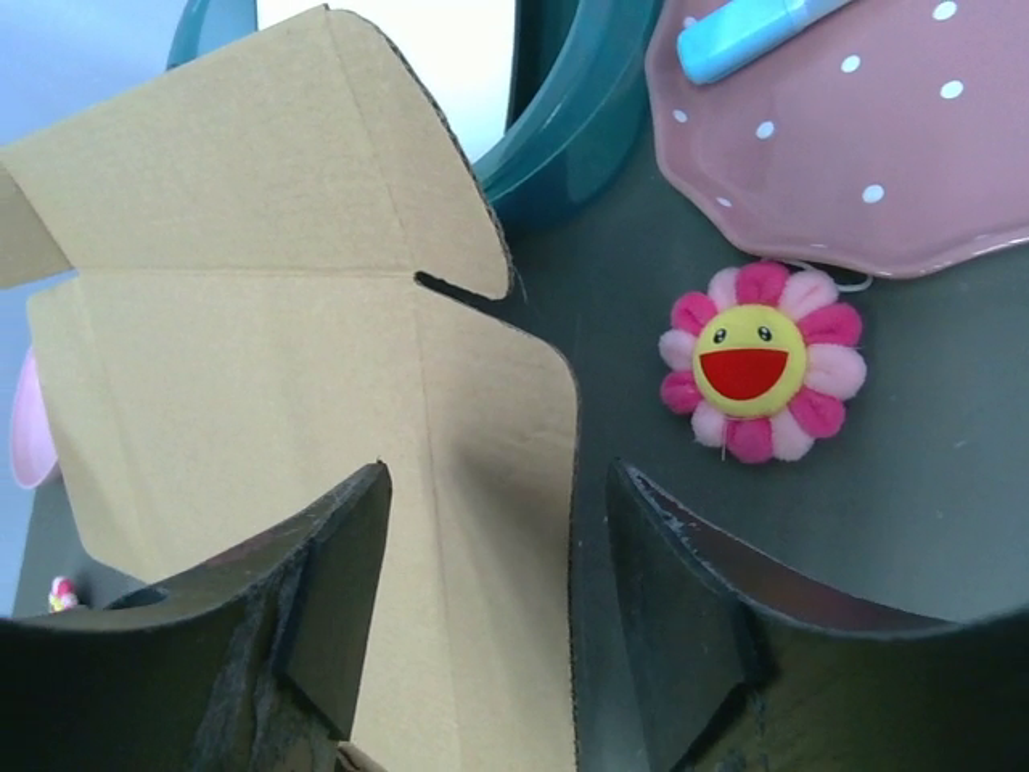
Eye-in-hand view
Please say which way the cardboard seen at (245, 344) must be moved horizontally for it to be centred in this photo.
right
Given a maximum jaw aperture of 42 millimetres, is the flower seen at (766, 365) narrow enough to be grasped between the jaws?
no
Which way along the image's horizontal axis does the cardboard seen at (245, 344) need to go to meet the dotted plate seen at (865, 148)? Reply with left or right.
right
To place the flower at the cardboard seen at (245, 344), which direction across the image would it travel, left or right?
left
